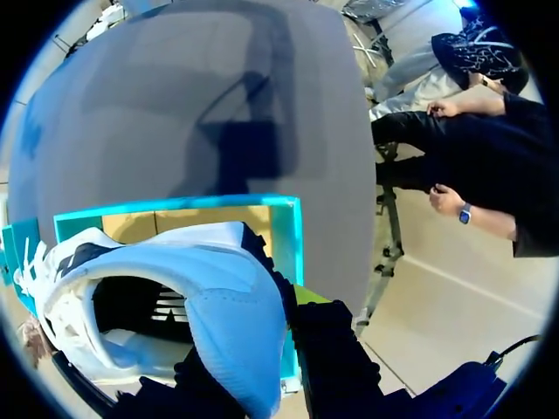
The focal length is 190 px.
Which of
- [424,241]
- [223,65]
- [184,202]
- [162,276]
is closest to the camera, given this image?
[162,276]

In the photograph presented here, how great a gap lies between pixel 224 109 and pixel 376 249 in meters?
1.366

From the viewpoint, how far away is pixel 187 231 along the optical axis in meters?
0.112

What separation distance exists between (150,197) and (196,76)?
25.3 cm

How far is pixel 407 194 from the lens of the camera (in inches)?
40.08

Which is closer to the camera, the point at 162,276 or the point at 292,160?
the point at 162,276

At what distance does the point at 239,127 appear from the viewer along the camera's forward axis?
29.8 cm

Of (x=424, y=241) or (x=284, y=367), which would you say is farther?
(x=424, y=241)

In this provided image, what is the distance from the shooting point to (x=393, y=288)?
120.4cm

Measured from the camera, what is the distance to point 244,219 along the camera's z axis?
31.3cm

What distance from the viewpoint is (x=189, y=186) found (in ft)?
0.956

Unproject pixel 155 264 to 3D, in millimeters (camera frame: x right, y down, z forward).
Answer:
(-59, 24, 73)

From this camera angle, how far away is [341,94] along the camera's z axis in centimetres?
33.0

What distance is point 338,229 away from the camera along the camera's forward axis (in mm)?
359

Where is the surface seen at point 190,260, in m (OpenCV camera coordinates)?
(-0.042, 0.022, 0.079)

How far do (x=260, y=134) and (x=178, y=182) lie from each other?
16.7 centimetres

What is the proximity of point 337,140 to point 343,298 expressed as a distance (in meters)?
0.353
